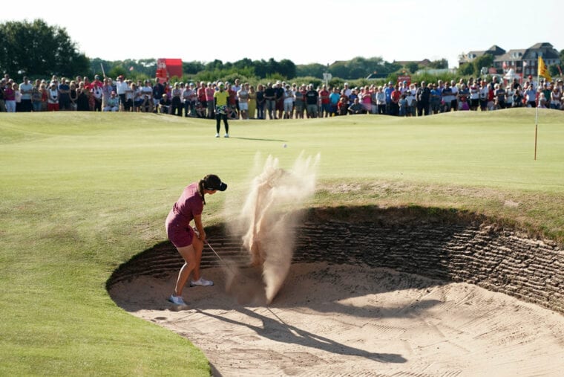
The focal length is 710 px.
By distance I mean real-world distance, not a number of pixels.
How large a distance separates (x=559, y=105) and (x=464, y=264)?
3739 centimetres

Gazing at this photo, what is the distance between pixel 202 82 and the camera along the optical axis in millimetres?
45344

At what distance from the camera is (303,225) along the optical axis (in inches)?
557

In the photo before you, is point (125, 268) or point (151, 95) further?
point (151, 95)

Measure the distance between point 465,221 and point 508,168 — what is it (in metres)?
5.76

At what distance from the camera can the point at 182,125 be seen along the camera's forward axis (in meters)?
42.0

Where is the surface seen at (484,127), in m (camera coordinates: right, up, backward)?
(10.75, 3.22, -37.75)

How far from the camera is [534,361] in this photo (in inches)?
406

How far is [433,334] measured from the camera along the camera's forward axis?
11.5 meters

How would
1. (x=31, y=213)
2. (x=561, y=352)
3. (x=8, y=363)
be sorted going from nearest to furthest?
1. (x=8, y=363)
2. (x=561, y=352)
3. (x=31, y=213)

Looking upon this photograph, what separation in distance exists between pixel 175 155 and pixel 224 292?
1221cm

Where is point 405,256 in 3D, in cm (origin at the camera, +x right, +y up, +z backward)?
(232, -127, -1339)

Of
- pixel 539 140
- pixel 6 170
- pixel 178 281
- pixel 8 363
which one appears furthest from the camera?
pixel 539 140

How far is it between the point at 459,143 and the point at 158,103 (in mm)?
24889

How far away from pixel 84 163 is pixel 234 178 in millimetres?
7243

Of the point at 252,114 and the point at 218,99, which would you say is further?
the point at 252,114

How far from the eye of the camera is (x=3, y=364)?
7.57 m

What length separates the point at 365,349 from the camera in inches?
433

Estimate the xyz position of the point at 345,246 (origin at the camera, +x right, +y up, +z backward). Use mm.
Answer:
(1236, -1128, -13883)

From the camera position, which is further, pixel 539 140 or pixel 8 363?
pixel 539 140

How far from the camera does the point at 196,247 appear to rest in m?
12.6

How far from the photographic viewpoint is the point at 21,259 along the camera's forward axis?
12.6 meters

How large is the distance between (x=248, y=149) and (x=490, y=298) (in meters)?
14.9
